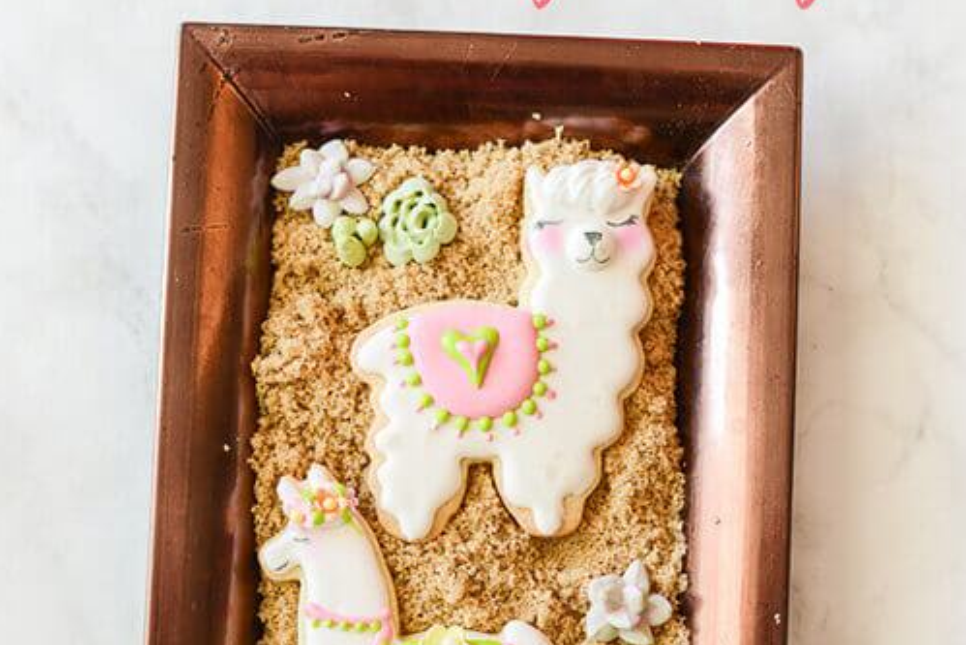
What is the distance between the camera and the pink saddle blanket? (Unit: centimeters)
Roughly 60.8 cm.
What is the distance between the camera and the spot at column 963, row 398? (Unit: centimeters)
Roughly 66.1 cm.
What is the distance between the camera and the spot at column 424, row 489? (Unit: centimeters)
Roughly 61.1 cm.
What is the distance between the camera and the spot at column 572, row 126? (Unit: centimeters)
Roughly 62.0 cm.
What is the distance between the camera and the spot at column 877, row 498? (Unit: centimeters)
Roughly 65.9 cm.
